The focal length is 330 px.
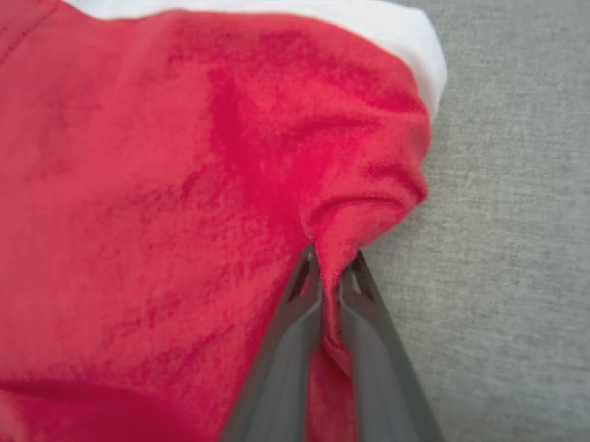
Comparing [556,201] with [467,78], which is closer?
[556,201]

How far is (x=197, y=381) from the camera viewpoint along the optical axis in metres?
0.09

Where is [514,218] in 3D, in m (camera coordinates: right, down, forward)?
(0.067, -0.001, 0.096)

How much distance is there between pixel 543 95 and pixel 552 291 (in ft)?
0.22

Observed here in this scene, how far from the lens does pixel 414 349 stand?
0.303 feet

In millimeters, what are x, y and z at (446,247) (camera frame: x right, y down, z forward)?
(46, 8, 99)

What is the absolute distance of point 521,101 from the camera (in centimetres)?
10.8

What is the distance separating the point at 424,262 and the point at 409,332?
0.070ft

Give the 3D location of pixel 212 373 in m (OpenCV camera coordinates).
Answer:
(-0.023, 0.042, 0.093)

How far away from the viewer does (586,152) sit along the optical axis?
0.10 m

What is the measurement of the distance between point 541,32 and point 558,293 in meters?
0.10

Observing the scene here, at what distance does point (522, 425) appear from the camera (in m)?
0.08

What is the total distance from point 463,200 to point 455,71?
5.2cm

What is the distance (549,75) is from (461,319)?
0.301ft

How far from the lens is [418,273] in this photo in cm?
9.8

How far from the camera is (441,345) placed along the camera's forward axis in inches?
3.58

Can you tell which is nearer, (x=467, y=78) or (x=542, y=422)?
(x=542, y=422)

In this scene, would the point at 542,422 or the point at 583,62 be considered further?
the point at 583,62

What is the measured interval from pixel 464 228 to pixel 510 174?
24 mm

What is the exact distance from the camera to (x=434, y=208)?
103 mm

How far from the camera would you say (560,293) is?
8.7 centimetres
